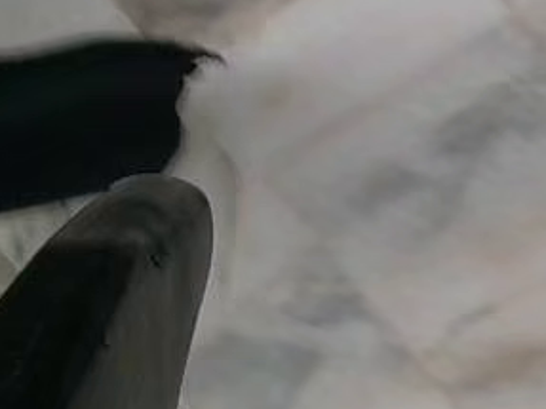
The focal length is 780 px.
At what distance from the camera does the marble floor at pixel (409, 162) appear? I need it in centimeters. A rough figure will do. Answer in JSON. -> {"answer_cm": 68}
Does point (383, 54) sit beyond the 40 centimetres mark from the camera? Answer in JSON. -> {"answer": true}
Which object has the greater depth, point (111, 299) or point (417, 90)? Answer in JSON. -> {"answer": "point (417, 90)"}
